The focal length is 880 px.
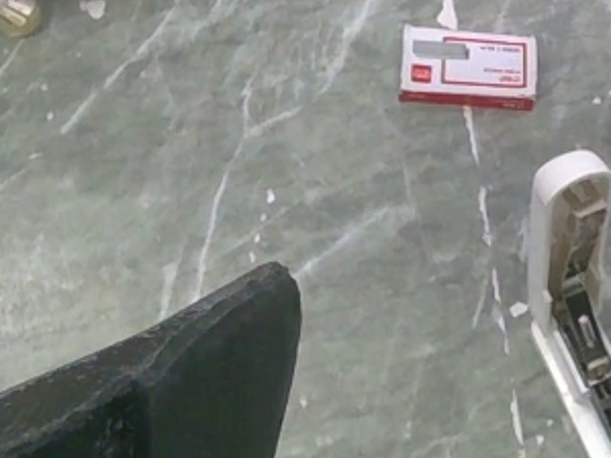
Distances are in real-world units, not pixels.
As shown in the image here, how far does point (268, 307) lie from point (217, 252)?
29.2 centimetres

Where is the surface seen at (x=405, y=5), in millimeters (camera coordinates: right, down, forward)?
(53, -119, 468)

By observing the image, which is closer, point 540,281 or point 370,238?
point 540,281

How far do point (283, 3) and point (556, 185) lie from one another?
8.53 inches

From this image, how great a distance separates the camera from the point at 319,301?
41.7 centimetres

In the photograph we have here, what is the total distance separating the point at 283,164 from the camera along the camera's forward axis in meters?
0.44

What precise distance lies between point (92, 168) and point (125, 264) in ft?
0.17

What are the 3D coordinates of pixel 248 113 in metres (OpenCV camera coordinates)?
(-0.026, -0.057, 0.451)

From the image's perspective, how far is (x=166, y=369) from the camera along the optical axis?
0.10 metres

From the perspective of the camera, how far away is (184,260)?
1.403 ft

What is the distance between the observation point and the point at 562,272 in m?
0.35

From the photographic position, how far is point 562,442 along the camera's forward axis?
0.39 meters

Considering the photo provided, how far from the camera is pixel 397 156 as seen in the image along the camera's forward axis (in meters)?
0.44

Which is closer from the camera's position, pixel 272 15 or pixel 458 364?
pixel 458 364

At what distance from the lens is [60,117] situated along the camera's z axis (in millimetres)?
455

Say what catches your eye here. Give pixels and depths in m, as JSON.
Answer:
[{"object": "opened stapler", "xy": [589, 360], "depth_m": 0.367}]

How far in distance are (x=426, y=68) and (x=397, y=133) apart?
0.04 metres

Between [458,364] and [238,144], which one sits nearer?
[458,364]
